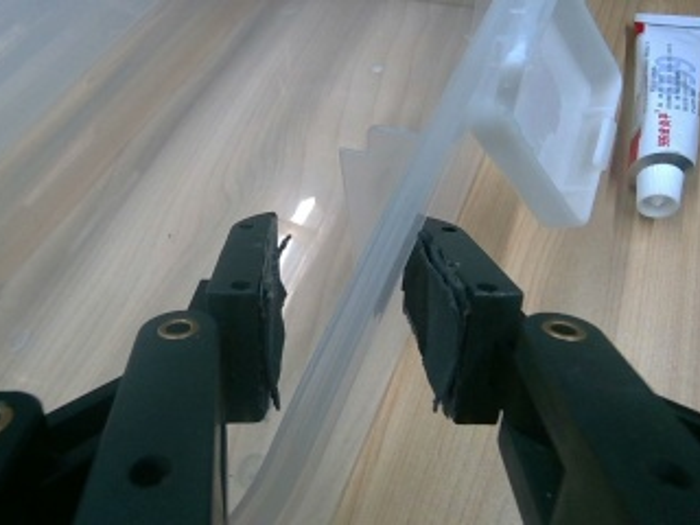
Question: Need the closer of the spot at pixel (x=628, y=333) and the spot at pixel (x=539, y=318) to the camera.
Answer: spot at pixel (x=539, y=318)

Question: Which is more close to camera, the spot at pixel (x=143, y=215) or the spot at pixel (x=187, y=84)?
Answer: spot at pixel (x=143, y=215)

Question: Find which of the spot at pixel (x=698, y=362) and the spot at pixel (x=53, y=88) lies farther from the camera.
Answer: spot at pixel (x=53, y=88)

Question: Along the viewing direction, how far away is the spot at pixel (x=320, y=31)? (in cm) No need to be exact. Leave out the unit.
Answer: 29

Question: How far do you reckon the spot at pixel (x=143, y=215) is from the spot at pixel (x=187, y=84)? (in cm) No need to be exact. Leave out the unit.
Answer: 10

